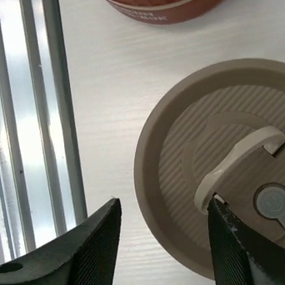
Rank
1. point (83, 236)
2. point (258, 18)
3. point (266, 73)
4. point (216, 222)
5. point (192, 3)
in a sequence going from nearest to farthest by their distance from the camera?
point (83, 236) → point (216, 222) → point (266, 73) → point (192, 3) → point (258, 18)

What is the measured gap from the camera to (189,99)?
16.8cm

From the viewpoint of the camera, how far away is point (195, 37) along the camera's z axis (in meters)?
0.225

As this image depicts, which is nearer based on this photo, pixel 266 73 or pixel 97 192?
pixel 266 73

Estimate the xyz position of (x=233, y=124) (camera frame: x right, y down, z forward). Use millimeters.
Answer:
(46, -9, 160)

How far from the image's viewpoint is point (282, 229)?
15.4 cm

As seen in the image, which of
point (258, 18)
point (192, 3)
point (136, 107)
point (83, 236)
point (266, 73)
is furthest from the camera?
point (136, 107)

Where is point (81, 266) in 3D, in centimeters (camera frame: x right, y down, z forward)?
(-1.5, 3.2, 8.3)

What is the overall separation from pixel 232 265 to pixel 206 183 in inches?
1.85

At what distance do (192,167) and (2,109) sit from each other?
17.6cm

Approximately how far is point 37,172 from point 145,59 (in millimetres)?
120

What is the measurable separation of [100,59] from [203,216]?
14.1cm

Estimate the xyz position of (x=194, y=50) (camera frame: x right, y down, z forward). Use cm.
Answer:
(3.6, -6.3, 22.5)

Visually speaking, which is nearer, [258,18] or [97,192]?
[258,18]

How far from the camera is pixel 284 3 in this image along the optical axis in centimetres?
20.7

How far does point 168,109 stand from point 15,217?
17.2cm

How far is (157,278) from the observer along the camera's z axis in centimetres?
23.8

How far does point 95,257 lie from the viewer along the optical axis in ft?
0.320

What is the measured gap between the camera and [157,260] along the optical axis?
23.7 cm

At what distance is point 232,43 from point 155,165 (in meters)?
0.104

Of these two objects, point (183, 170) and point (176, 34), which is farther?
point (176, 34)

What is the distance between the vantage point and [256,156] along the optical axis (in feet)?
0.514

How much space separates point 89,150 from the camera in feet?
0.823
